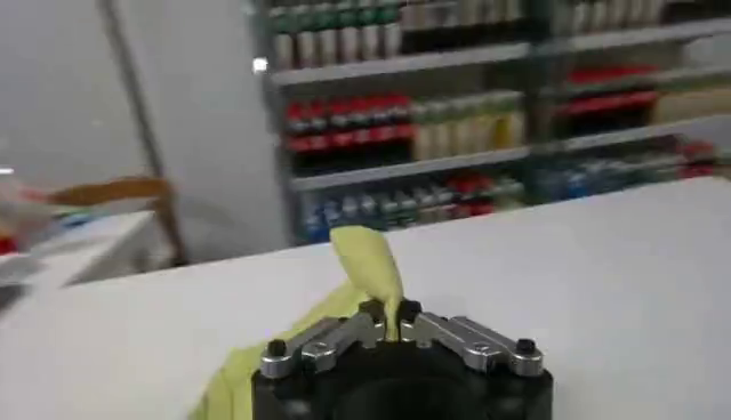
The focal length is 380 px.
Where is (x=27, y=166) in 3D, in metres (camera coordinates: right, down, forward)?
(-1.548, -0.223, 1.709)

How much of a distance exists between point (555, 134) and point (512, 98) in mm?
200

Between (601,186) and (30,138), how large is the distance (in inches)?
97.72

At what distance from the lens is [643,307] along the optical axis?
0.394 m

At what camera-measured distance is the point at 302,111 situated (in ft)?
4.403

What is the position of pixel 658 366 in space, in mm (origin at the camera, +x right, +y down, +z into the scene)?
(251, 131, 321)

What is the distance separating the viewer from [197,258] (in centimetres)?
195.8

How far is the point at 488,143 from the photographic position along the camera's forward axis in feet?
4.626

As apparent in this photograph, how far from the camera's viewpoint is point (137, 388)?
14.41 inches

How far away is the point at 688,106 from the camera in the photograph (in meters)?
1.500

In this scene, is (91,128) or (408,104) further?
(91,128)

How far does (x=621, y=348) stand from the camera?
0.345m

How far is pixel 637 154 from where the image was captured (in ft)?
5.463

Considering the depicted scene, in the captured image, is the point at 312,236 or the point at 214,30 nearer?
the point at 312,236

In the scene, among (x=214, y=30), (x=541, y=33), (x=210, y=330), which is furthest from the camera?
(x=214, y=30)

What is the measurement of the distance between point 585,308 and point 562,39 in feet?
3.721

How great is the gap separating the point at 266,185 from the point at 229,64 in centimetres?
57.4

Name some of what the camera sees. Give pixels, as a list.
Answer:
- yellow-green cloth (368, 265)
